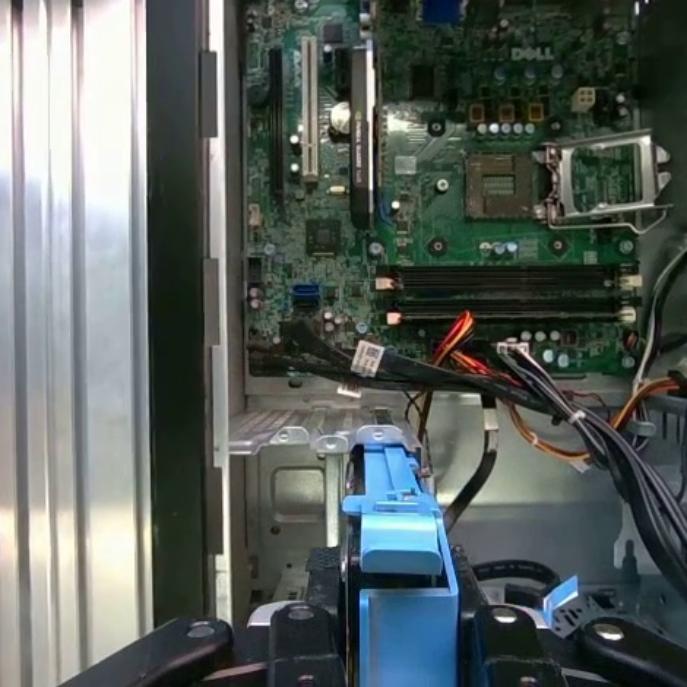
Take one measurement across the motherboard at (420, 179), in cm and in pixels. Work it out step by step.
Actual size ≈ 24.2 cm
Endpoints: (247, 177), (639, 183)
Size in the image = sqrt((639 - 247)^2 + (183 - 177)^2) = 392 px
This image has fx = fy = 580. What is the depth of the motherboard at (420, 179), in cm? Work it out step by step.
Distance from the camera = focal length * actual size / size in the image = 580 * 24.2 / 392 = 35.8 cm
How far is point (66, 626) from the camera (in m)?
0.38
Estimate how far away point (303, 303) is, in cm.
35.9
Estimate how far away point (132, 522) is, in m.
0.38
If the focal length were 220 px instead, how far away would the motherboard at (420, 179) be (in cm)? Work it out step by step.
Distance from the camera = focal length * actual size / size in the image = 220 * 24.2 / 392 = 13.6 cm
